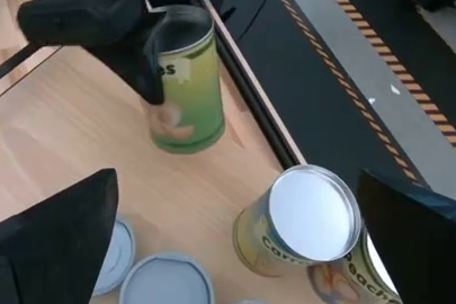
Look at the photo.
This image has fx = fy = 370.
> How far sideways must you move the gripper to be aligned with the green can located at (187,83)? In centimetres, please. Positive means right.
-2.6
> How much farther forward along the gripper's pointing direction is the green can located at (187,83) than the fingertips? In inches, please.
6.1
